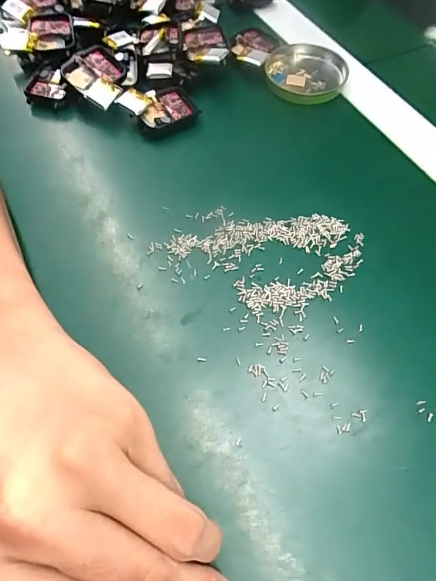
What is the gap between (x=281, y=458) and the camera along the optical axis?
19.8cm

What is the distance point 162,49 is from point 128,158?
8.6cm

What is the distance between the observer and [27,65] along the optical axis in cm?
32.6

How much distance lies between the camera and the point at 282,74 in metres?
0.33

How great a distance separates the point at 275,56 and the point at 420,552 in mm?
347

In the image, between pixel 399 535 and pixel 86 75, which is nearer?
pixel 399 535

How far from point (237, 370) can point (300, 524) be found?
0.08 meters

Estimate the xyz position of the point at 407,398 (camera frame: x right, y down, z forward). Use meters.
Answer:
(0.098, 0.056, 0.209)

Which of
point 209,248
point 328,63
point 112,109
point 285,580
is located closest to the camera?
point 285,580

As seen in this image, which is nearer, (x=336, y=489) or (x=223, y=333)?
(x=336, y=489)

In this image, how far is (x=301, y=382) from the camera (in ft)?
0.70

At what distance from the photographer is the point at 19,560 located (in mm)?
114

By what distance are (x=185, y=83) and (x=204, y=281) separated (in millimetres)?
167

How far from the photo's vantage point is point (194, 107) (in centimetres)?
30.2

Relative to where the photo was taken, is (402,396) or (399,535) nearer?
(399,535)

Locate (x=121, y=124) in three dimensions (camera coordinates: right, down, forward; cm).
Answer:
(-7.2, -12.3, 30.1)

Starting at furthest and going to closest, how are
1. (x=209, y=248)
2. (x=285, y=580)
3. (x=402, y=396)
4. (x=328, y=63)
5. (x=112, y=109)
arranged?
(x=328, y=63), (x=112, y=109), (x=209, y=248), (x=402, y=396), (x=285, y=580)

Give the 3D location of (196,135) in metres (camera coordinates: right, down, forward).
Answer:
(-0.016, -0.116, 0.305)

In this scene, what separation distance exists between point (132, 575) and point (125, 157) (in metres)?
0.28

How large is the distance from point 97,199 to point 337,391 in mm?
261

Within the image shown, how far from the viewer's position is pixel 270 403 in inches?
8.22

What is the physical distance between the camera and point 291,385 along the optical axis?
0.699ft

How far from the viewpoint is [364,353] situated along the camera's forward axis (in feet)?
0.73
